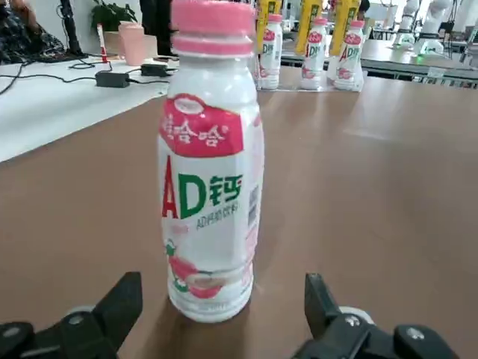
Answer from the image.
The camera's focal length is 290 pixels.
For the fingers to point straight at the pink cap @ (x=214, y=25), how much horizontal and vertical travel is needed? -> Left 0.3 cm and up 12.2 cm
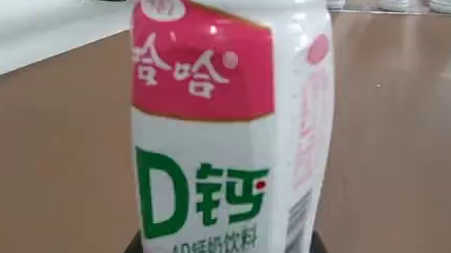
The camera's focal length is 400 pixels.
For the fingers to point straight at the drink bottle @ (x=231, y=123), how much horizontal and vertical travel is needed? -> Right 0.5 cm and up 5.9 cm
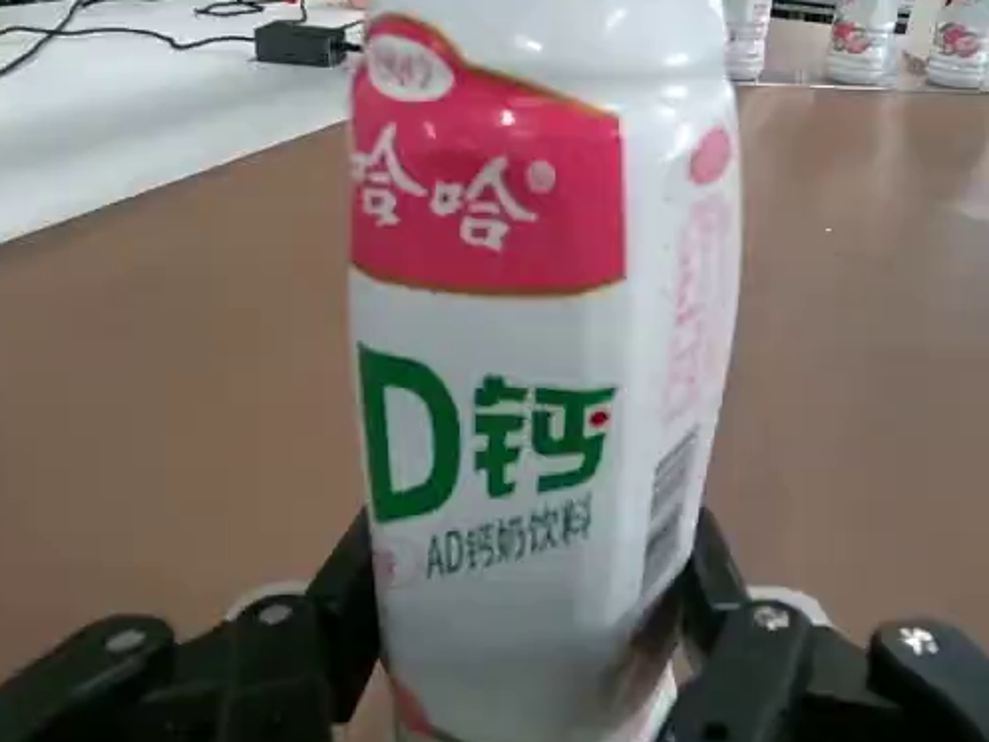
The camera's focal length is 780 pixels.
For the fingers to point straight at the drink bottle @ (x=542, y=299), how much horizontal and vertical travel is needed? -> Right 0.5 cm and up 5.8 cm
